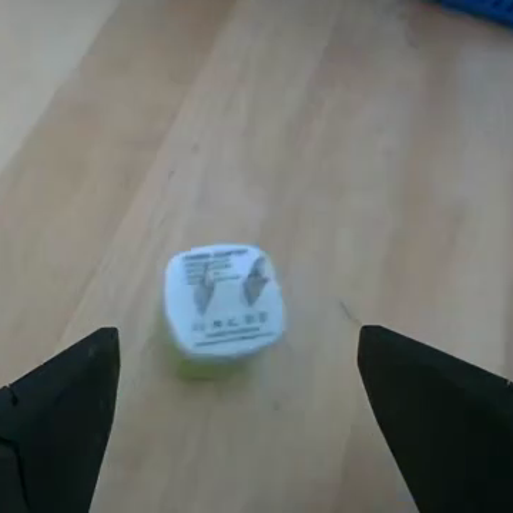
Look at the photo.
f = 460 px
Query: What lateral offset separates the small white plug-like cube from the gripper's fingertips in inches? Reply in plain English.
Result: 0.1 in left.
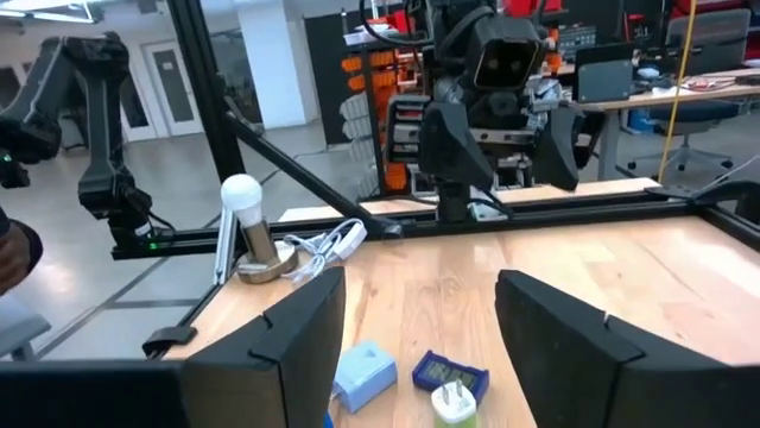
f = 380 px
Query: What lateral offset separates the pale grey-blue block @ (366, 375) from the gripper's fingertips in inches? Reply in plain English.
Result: 1.0 in left.
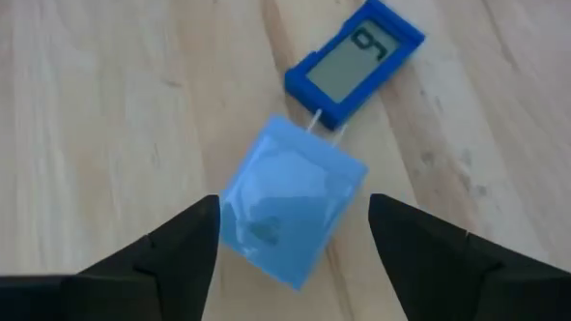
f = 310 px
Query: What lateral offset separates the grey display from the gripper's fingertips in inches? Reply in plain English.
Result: 1.3 in right.
